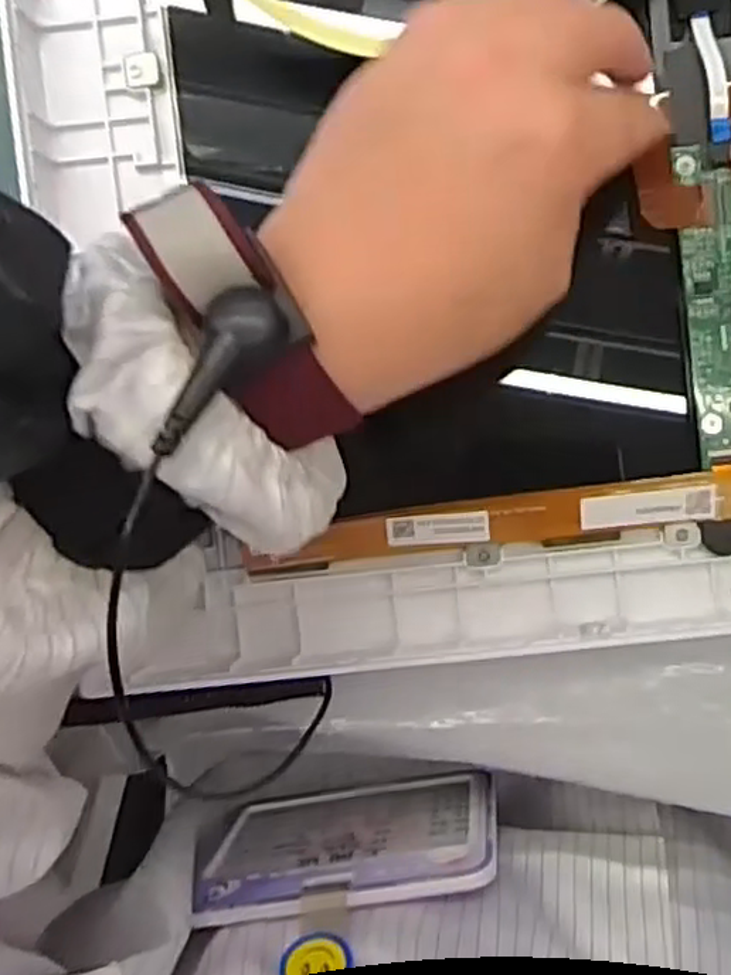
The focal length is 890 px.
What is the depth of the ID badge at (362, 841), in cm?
28.9
